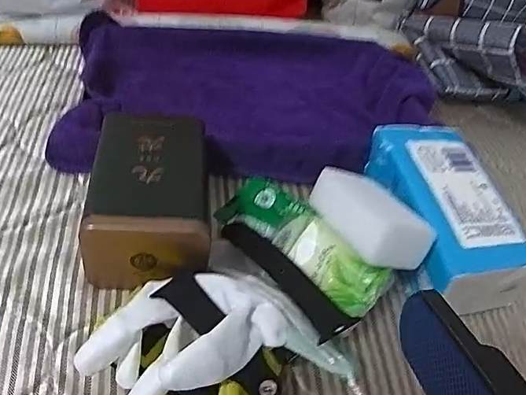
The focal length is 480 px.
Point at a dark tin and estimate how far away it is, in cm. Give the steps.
Location: (148, 199)
Edges: (84, 201), (207, 201)
Size in pixels = 207 - 84 = 123 px
Real size ~ 7.8 cm
Depth = focal length * real size / size in pixels = 480 * 7.8 / 123 = 30.4 cm
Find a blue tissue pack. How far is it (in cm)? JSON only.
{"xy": [452, 205], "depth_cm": 31.7}
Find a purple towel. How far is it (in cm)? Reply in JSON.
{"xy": [248, 88], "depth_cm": 51.8}
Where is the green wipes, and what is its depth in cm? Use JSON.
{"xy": [326, 246], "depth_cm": 31.6}
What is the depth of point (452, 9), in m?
0.578
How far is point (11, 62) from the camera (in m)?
0.545
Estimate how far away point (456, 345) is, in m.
0.082
